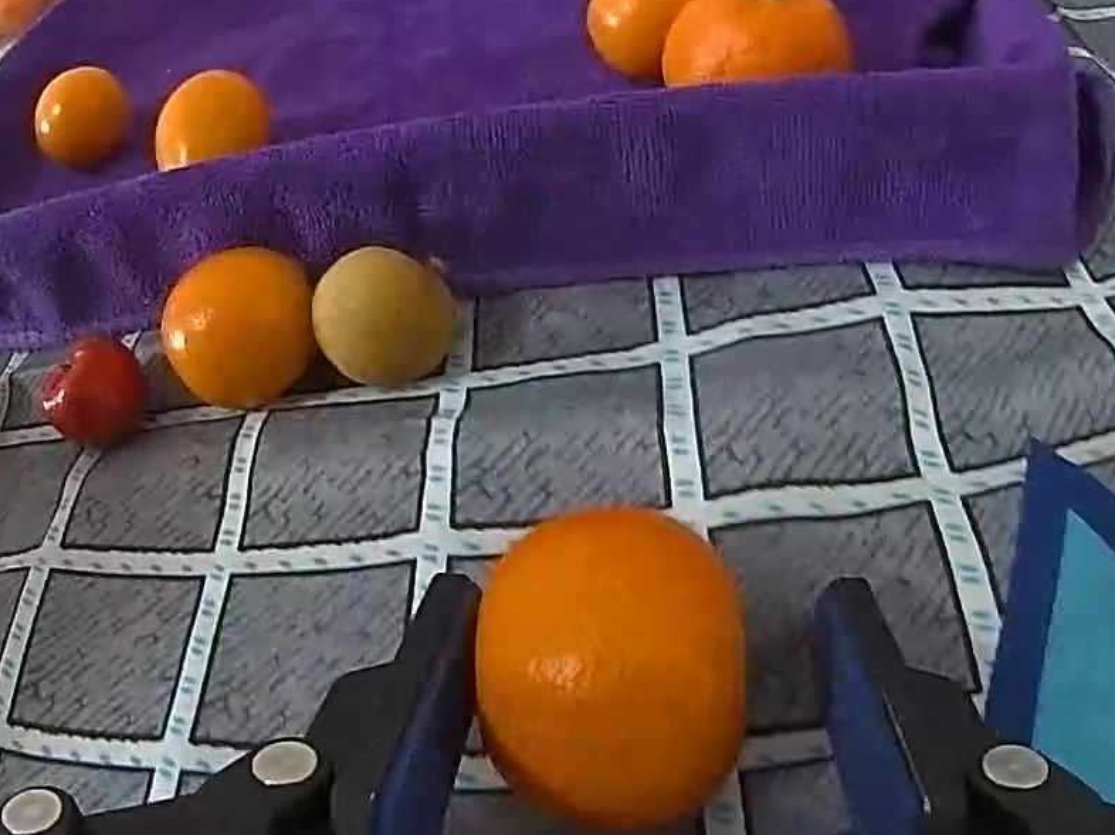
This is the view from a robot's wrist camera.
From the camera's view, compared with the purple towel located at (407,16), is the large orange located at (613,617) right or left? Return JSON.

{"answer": "right"}

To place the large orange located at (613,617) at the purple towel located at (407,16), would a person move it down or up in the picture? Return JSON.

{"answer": "up"}

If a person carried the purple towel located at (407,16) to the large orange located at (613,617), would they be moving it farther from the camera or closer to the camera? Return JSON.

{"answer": "closer"}

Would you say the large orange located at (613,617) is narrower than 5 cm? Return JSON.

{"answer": true}

